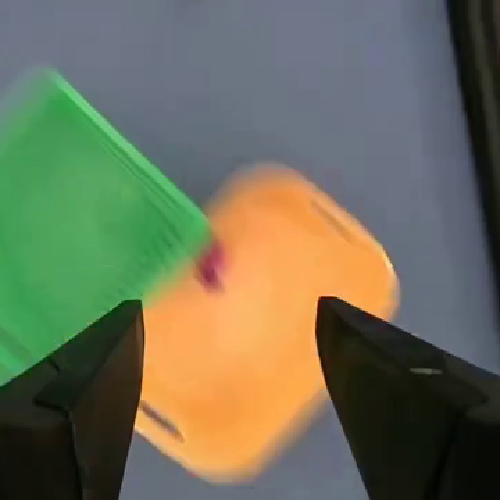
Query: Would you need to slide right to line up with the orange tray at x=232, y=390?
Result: Yes.
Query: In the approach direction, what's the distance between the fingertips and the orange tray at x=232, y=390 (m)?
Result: ~0.150 m.
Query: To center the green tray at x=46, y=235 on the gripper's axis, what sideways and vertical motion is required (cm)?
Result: 9.7 cm to the left; 3.6 cm down.
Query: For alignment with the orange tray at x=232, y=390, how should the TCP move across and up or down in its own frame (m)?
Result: 0.021 m to the right; 0.136 m down.
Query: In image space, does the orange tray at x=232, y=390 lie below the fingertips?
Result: Yes.
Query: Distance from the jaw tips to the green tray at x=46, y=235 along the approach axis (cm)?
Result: ~17.1 cm.
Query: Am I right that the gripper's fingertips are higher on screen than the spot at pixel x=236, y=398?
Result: Yes.
